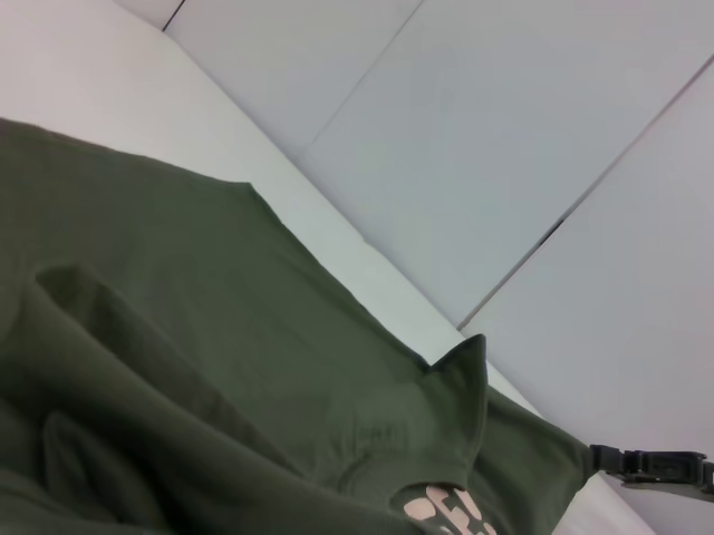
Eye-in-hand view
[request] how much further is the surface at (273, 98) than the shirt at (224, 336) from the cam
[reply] Something like 710mm.
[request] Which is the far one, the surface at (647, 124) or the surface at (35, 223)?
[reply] That's the surface at (647, 124).
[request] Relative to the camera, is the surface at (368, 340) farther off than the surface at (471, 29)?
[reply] nope
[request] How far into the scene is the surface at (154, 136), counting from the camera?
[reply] It's 670mm away.
